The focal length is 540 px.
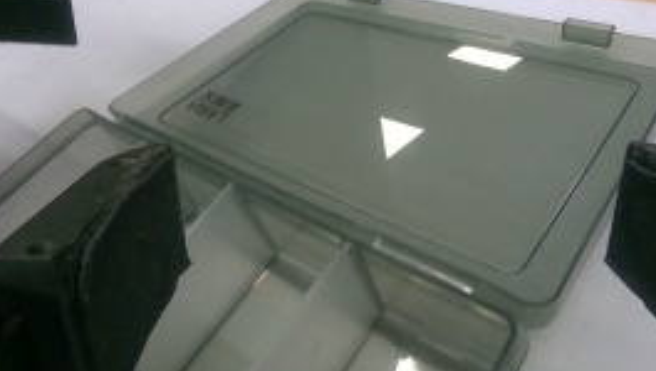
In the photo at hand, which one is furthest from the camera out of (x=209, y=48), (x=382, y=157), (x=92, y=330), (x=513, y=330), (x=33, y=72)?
(x=33, y=72)

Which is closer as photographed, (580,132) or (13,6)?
(580,132)

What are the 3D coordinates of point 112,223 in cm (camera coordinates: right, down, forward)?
(-3.0, 0.5, 7.8)

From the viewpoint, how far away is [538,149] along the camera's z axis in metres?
0.198

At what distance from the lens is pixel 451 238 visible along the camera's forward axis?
0.185 m

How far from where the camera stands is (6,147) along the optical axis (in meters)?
0.306

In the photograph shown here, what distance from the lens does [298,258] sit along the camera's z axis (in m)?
0.198

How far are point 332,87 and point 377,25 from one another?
4.8 cm

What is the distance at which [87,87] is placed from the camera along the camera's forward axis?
321 mm

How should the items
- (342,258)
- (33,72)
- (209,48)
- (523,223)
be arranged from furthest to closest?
(33,72)
(209,48)
(523,223)
(342,258)

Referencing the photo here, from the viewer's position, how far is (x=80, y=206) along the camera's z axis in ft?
0.264

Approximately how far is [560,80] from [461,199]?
7.1 cm

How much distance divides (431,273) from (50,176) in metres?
0.168

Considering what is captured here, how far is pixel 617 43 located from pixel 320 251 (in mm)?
152

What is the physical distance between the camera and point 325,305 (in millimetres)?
145

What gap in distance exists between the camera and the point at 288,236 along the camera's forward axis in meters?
0.199

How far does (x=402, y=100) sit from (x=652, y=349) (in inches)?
5.39

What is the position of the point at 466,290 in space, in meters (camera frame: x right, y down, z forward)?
(0.033, 0.025, 0.126)

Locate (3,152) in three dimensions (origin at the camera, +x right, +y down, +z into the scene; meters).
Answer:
(-0.178, -0.018, 0.304)

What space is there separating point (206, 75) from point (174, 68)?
16 millimetres

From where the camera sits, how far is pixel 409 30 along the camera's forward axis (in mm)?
266

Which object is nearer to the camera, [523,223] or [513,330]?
[513,330]

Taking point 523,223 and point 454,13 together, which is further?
point 454,13
